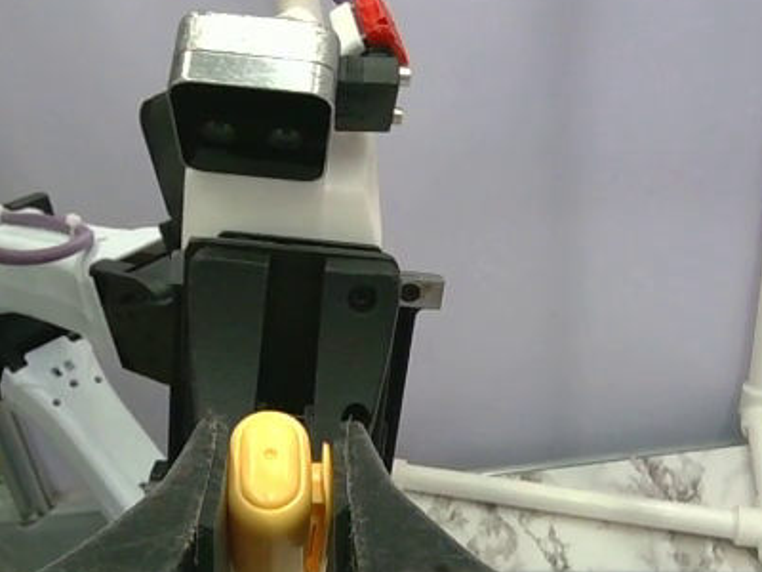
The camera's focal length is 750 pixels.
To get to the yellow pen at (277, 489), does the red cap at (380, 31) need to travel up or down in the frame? down
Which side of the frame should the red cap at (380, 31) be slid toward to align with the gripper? left
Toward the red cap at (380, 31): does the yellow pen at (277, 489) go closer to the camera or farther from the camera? farther
